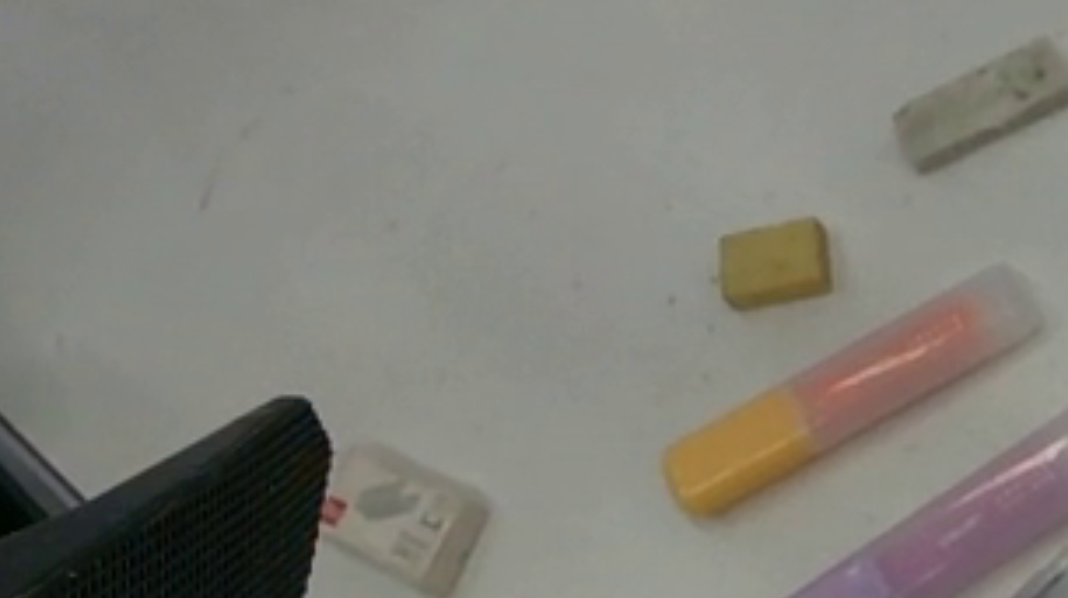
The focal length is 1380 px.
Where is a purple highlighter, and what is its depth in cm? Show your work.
Pixel: (1010, 505)
Edge pixels: (910, 514), (961, 590)
Span in the image = √((961 - 910)² + (590 - 514)²) = 92 px
Real span ≈ 2.4 cm
Depth = focal length · real span / span in the image = 1380 · 2.4 / 92 = 36.0 cm
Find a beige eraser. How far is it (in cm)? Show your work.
Pixel: (768, 264)
Edge pixels: (718, 275), (828, 253)
Span in the image = √((828 - 718)² + (275 - 253)²) = 112 px
Real span ≈ 3.5 cm
Depth = focal length · real span / span in the image = 1380 · 3.5 / 112 = 43.1 cm
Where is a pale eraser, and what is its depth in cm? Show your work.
Pixel: (1027, 85)
Edge pixels: (901, 147), (1067, 65)
Span in the image = √((1067 - 901)² + (147 - 65)²) = 185 px
Real span ≈ 5.6 cm
Depth = focal length · real span / span in the image = 1380 · 5.6 / 185 = 41.8 cm
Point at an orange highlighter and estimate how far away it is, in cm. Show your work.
Pixel: (971, 323)
Edge pixels: (672, 492), (1027, 294)
Span in the image = √((1027 - 672)² + (492 - 294)²) = 406 px
Real span ≈ 11.7 cm
Depth = focal length · real span / span in the image = 1380 · 11.7 / 406 = 39.8 cm
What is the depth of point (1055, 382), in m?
0.387
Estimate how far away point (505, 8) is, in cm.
52.6
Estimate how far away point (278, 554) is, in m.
0.134
